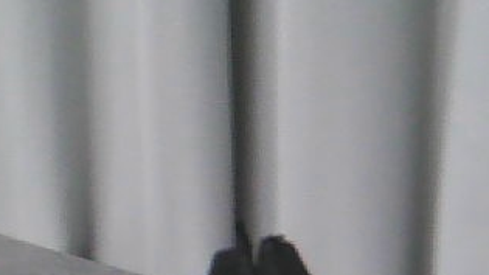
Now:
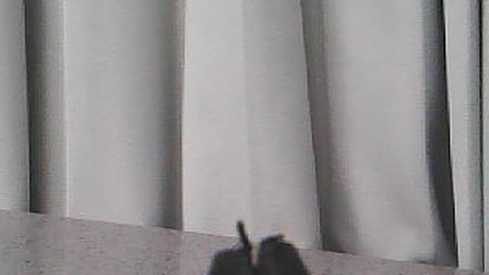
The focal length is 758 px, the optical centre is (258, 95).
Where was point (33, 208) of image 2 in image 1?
out of view
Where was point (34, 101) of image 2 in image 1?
[238, 160]
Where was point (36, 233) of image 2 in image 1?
out of view
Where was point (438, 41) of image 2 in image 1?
out of view
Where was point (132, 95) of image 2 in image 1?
[367, 173]
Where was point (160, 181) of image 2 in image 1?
out of view
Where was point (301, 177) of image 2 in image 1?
out of view
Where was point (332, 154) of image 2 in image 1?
out of view
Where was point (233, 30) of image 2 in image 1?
out of view
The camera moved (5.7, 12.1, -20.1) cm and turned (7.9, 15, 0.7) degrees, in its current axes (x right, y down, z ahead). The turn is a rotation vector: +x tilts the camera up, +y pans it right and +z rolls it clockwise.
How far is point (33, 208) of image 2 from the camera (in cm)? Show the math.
Same point in image 1: out of view, so can't triangulate
Depth ≈ 75.2 cm
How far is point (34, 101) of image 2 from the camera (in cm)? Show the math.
Same point in image 1: (238, 160)
Lens distortion: small
Corrected for the turn = (238, 160) rotated by (-7.9, -15, -0.7) degrees = (32, 275)
Shift in y = 275 - 101 = 174 px
Pixels from centre = 275 - 95 = 180 px
Depth = (focal length × move down - pixels from centre × move ahead) / shift = (758 × 12.1 - 180 × (-20.1)) / 174 = (9171.8 - (-3618)) / 174 = 12789.8 / 174 = 73.5 cm
